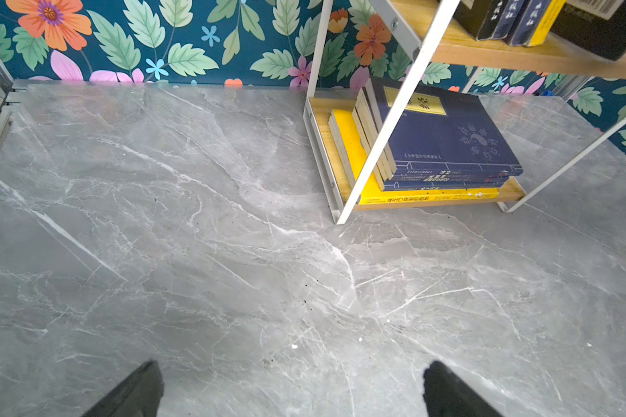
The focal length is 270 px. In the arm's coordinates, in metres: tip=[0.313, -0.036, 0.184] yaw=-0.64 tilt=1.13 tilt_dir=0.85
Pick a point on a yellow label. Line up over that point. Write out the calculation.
Yellow label: pixel (423, 103)
Where the gripper would land: (264, 414)
Error right in the image ≈ 0.182 m
Error up in the image ≈ 0.319 m
Image right, in the arm's axes = (cos(yaw), sin(yaw)) = (cos(-0.64), sin(-0.64)) = (0.802, -0.597)
Image up, in the arm's axes = (-sin(yaw), cos(yaw)) = (0.597, 0.802)
Move = error right · image right + error up · image up = 0.182 · (0.802, -0.597) + 0.319 · (0.597, 0.802) = (0.336, 0.147) m
Goal = tip + move = (0.313, -0.036) + (0.336, 0.147) = (0.649, 0.111) m
Length of the move = √(0.336² + 0.147²) = 0.367 m
Lined up already (within 0.02 m)? 0.367 ≥ 0.02, so no
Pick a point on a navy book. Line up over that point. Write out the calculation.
Navy book: pixel (447, 139)
Where the gripper would land: (264, 414)
Error right in the image ≈ 0.205 m
Error up in the image ≈ 0.264 m
Image right, in the arm's axes = (cos(yaw), sin(yaw)) = (cos(-0.64), sin(-0.64)) = (0.802, -0.597)
Image up, in the arm's axes = (-sin(yaw), cos(yaw)) = (0.597, 0.802)
Move = error right · image right + error up · image up = 0.205 · (0.802, -0.597) + 0.264 · (0.597, 0.802) = (0.322, 0.089) m
Goal = tip + move = (0.313, -0.036) + (0.322, 0.089) = (0.635, 0.053) m
Length of the move = √(0.322² + 0.089²) = 0.334 m
Lined up already (within 0.02 m)? 0.334 ≥ 0.02, so no
